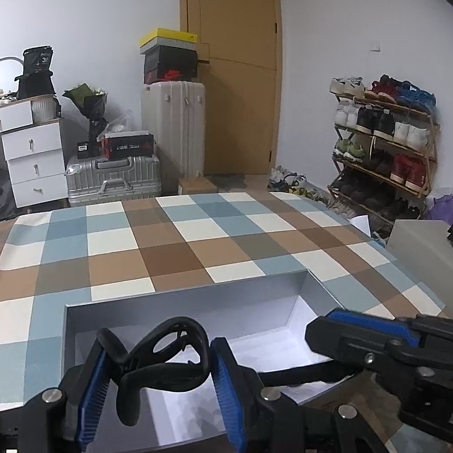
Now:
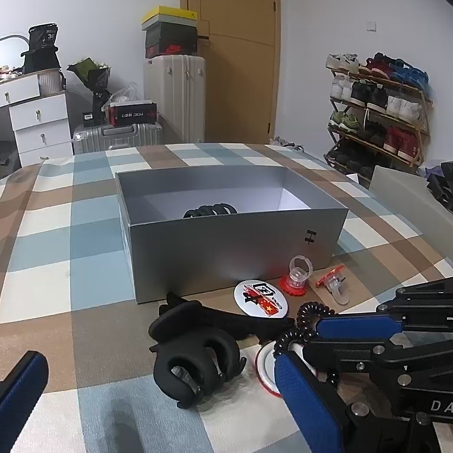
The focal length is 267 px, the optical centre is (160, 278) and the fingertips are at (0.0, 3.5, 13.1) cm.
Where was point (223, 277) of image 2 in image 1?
out of view
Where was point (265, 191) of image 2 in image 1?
[276, 304]
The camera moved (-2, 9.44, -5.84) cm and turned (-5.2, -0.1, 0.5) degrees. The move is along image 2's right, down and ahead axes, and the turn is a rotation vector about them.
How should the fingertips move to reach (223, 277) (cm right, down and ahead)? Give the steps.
Match in image 1: out of view, so can't triangulate
Depth by eye ≈ 19.3 cm
Right of the camera = (x - centre x) · depth / focal length = (223 - 160) · 19.3 / 267 = 4.6 cm
Down from the camera = (y - centre y) · depth / focal length = (277 - 278) · 19.3 / 267 = -0.1 cm
From the fingertips = (right, down, depth) - fingertips = (4.6, -0.1, 19.3) - (0.0, 3.5, 13.1) = (4.6, -3.6, 6.2) cm
Between the fingers? no
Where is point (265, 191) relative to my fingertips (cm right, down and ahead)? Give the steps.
Match in image 1: (276, 304)
Lens distortion: too large to triangulate
Depth by eye ≈ 26.1 cm
Right of the camera ≈ 11.2 cm
Down from the camera ≈ -9.4 cm
From the fingertips = (right, down, depth) - fingertips = (11.2, -9.4, 26.1) - (0.0, 3.5, 13.1) = (11.2, -12.9, 13.0) cm
Between the fingers? no
